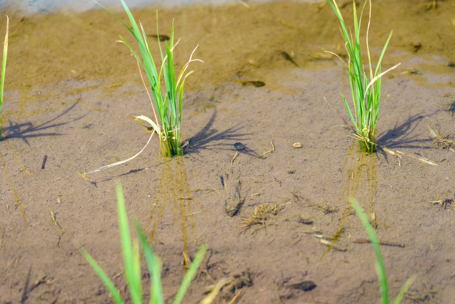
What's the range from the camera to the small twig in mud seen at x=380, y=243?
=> 49.4 centimeters
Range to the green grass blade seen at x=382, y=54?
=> 52.2 centimeters
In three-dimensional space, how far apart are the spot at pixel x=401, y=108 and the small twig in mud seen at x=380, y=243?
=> 31.0 centimeters
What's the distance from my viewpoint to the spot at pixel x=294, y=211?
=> 53.7 centimeters
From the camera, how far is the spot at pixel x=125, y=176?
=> 59.5 centimeters
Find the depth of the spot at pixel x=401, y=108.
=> 70.9 centimeters
